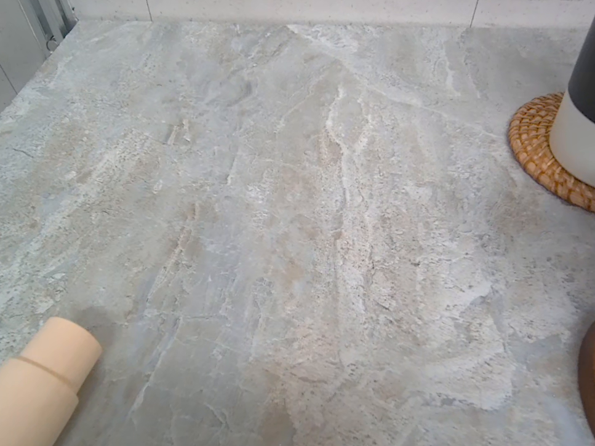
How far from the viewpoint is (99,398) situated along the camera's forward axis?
16.8cm

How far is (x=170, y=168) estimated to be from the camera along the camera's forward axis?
260 mm

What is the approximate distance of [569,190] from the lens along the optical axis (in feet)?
0.77

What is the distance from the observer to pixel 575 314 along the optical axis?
19.1 cm

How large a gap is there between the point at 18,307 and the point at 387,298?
0.18m

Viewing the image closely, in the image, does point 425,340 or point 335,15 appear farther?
point 335,15

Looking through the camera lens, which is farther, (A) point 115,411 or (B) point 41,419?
(A) point 115,411

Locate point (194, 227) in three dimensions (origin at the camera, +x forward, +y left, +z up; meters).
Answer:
(0.229, 0.058, -0.004)

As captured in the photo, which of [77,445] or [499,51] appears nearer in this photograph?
[77,445]

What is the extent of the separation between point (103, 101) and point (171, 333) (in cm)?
19.9

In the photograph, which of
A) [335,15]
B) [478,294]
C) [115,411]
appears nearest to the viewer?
[115,411]

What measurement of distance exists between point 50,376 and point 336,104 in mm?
232

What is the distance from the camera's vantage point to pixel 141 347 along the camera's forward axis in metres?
0.18

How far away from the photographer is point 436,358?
0.18 m

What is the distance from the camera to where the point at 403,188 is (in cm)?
24.5

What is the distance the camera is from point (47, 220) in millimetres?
234

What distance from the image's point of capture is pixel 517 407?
16.5 cm

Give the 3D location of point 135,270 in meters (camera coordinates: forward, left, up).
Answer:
(0.211, 0.084, -0.024)

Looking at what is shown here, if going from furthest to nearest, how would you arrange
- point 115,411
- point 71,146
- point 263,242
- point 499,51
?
point 499,51, point 71,146, point 263,242, point 115,411

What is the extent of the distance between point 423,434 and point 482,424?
0.080ft

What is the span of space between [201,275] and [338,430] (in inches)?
3.77

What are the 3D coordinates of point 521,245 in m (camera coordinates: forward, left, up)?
(0.217, -0.115, -0.012)

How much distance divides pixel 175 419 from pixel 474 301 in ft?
0.47
